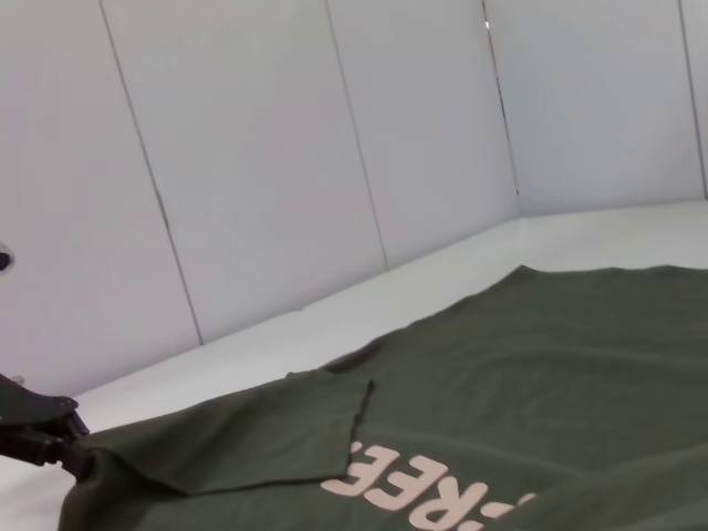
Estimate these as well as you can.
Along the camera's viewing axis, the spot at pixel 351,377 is 66.6 cm out.
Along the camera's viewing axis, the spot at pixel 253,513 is 44.8 cm out.
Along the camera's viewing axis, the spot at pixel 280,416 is 60.4 cm out.
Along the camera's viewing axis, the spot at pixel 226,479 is 51.0 cm out.
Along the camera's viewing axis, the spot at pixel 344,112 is 114.3 cm out.
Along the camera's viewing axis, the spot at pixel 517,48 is 129.2 cm out.
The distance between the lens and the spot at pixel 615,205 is 124.3 cm.
